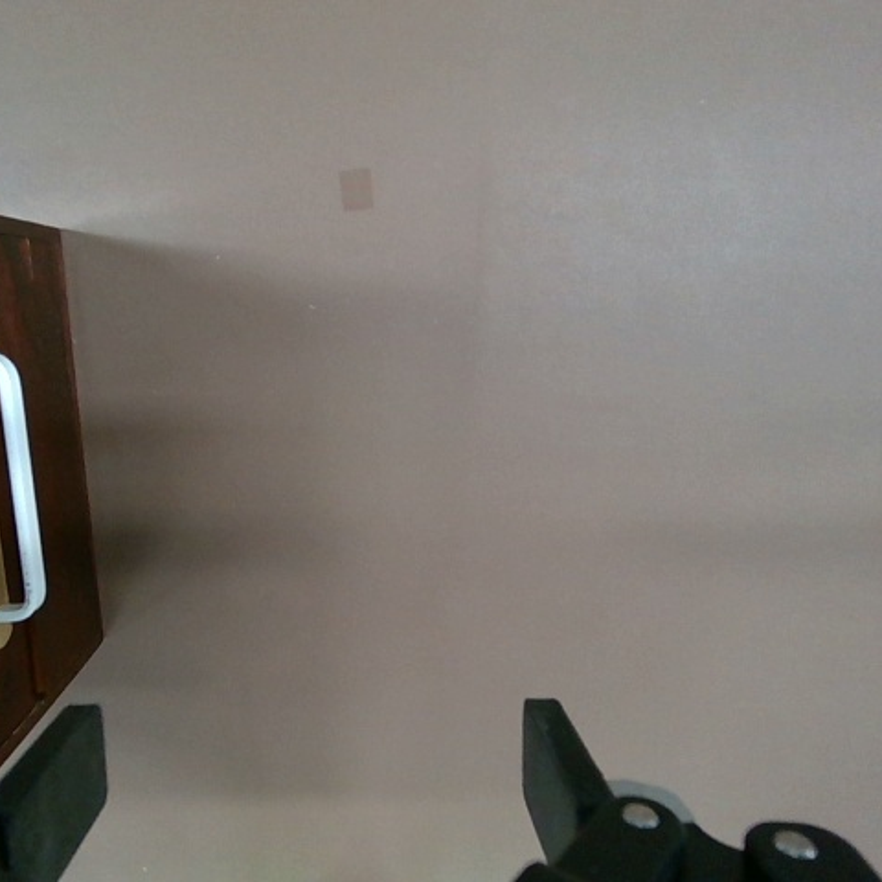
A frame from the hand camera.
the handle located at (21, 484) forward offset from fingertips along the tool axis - 286 mm
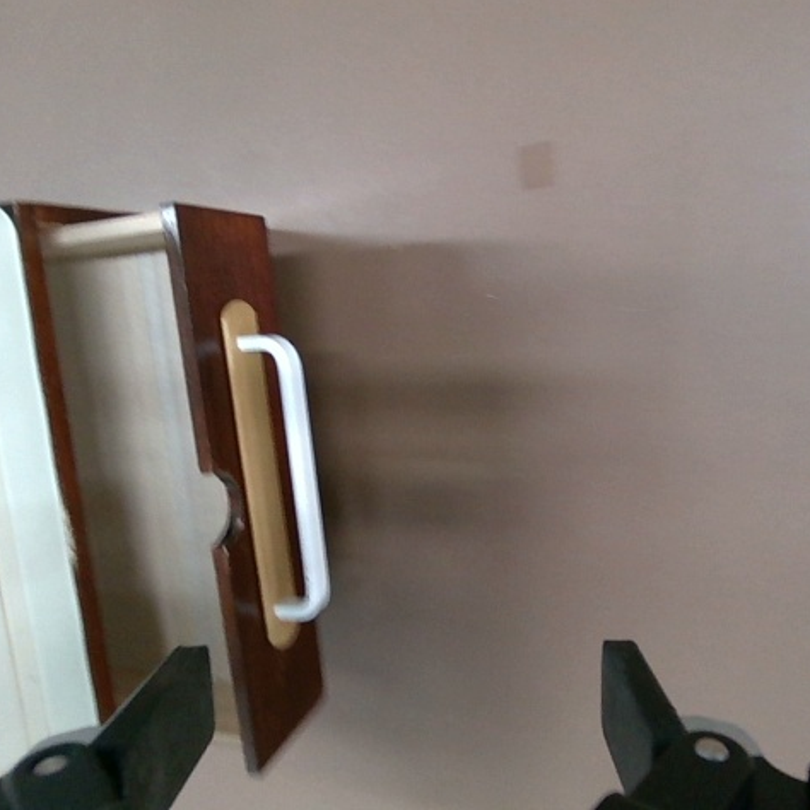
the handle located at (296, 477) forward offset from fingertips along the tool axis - 204 mm
